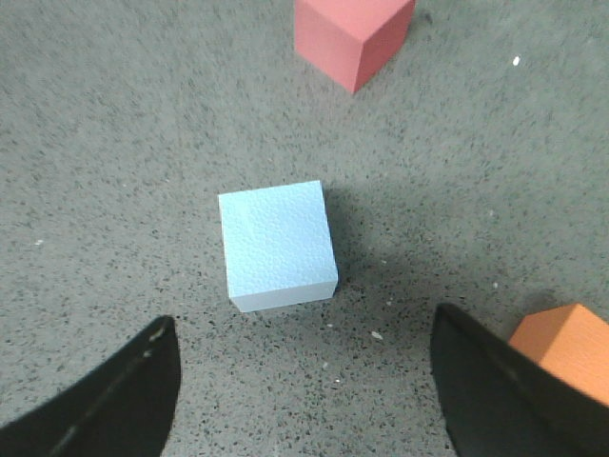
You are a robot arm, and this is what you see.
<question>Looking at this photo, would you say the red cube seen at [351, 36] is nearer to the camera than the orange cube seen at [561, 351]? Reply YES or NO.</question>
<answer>NO</answer>
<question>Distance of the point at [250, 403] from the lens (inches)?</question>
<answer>11.4</answer>
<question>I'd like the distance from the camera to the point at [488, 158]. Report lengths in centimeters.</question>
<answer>34.5</answer>
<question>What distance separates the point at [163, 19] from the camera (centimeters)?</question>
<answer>38.3</answer>
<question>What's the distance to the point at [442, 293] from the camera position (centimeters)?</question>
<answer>31.2</answer>
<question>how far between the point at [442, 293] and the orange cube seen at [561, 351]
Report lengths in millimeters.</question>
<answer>85</answer>
